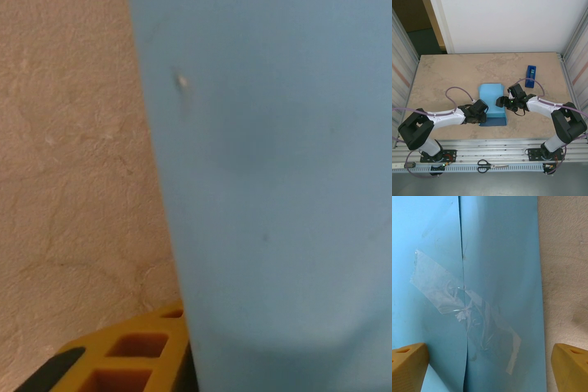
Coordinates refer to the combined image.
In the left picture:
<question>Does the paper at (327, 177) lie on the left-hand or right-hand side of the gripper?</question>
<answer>Right</answer>
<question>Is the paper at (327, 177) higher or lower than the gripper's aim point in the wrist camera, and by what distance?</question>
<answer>Up 52 mm</answer>
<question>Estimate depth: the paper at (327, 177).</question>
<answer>50 mm</answer>
